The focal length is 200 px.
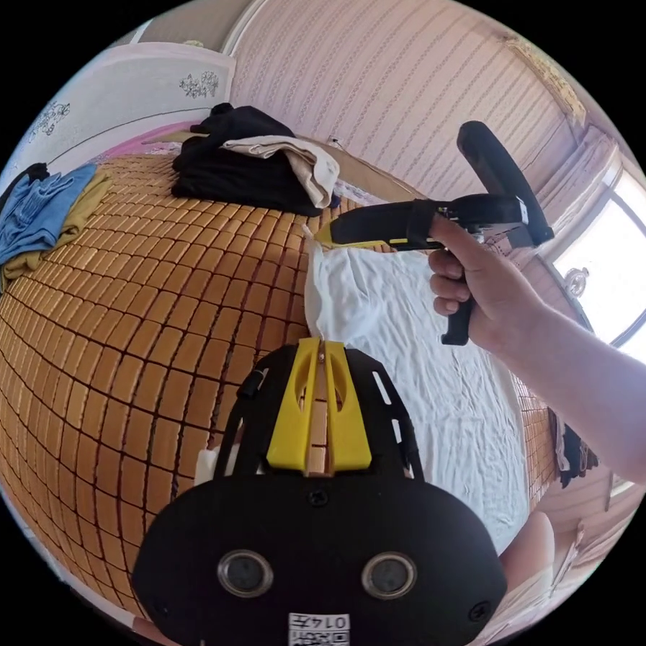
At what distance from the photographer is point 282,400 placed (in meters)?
0.078

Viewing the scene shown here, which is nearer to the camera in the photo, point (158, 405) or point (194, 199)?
point (158, 405)

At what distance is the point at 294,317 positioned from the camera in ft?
0.719

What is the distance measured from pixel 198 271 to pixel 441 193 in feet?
6.402

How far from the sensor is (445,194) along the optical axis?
136.7 cm

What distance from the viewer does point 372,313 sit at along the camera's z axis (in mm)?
270

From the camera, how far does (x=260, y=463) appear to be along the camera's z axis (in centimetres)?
5.5

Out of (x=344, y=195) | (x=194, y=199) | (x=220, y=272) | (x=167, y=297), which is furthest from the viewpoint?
(x=344, y=195)

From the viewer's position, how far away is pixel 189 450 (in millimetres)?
113

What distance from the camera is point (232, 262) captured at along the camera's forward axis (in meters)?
0.229

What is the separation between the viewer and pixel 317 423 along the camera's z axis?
0.548ft

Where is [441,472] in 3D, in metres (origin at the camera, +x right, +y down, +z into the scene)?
(0.142, 0.176, 0.175)

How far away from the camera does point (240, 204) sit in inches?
12.09

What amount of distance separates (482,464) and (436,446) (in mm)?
127

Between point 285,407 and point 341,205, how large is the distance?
1.743ft

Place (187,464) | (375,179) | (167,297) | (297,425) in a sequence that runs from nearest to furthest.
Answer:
1. (297,425)
2. (187,464)
3. (167,297)
4. (375,179)

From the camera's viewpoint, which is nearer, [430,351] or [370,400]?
[370,400]

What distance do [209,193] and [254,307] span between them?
251 millimetres

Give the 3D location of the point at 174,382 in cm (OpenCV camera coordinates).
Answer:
(-12.1, 4.6, 13.5)

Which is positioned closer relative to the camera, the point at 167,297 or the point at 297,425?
the point at 297,425

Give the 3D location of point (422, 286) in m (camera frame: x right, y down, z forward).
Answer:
(0.204, -0.077, 0.389)

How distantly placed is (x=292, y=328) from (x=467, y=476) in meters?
0.307

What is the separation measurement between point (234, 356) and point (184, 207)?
0.280 meters
